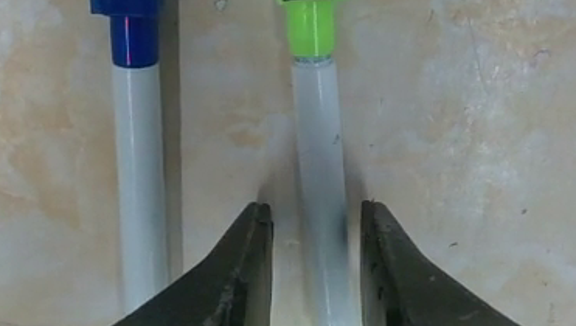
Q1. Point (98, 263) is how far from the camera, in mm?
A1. Approximately 157 mm.

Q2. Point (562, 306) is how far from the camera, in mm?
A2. Approximately 169 mm.

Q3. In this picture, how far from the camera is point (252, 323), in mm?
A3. Approximately 107 mm.

